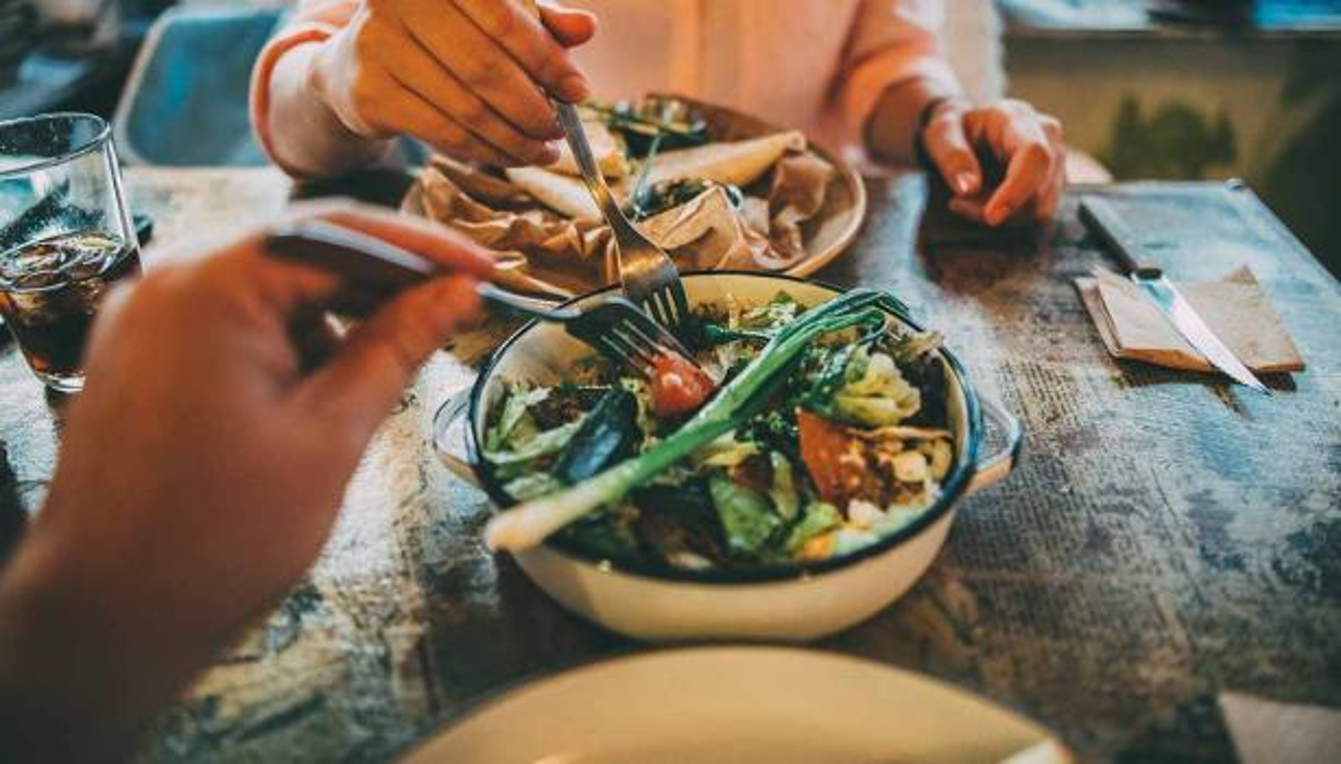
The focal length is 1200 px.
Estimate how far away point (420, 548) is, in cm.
52.3
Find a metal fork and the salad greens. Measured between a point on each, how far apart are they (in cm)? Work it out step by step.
Metal fork: at (413, 269), depth ≈ 40.2 cm
Salad greens: at (741, 452), depth ≈ 50.1 cm
Offset across the image ≈ 13.4 cm
Depth offset = 50.1 − 40.2 = 9.9 cm
Distance = √(offset across the image² + depth offset²) = √(13.4² + 9.9²) = 16.7 cm
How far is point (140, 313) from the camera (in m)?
0.38
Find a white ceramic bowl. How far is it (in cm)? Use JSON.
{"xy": [728, 588], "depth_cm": 42.3}
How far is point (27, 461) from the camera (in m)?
0.58
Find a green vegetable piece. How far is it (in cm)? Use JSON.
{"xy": [697, 428], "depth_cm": 48.4}
